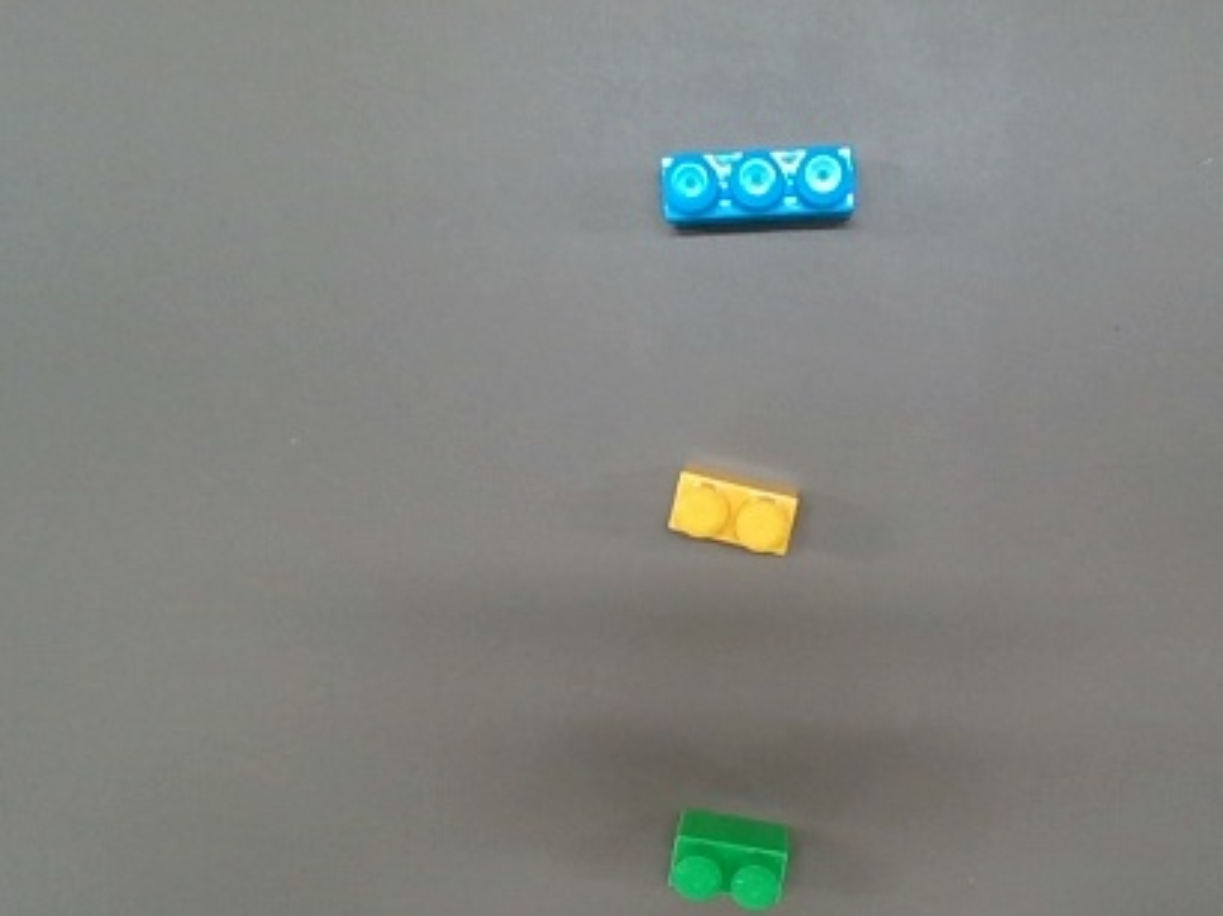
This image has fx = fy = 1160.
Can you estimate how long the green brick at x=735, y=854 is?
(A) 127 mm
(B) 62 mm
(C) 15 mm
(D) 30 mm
B
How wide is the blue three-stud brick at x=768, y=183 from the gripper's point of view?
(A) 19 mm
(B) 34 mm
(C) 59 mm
B
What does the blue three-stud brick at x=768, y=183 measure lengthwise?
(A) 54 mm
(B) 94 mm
B
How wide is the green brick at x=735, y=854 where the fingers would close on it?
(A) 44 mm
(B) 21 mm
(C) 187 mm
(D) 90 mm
A
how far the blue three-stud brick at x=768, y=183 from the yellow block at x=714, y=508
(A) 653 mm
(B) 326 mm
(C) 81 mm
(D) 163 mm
D
